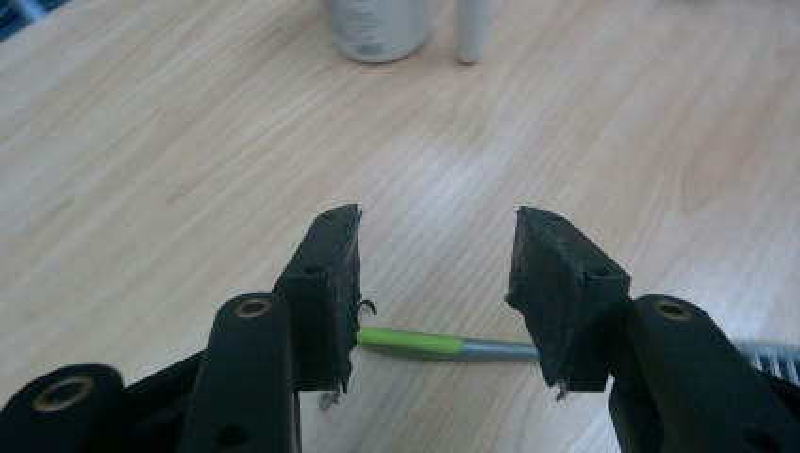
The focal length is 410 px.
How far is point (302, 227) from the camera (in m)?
0.218
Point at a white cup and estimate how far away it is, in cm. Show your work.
Pixel: (382, 27)
Endpoints: (334, 31), (431, 31)
Size in the image = 431 - 334 = 97 px
Physical size ~ 6.2 cm
Distance = focal length * physical size / size in the image = 410 * 6.2 / 97 = 26.2 cm
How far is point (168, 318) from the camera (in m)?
0.202
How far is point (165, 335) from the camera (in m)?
0.198
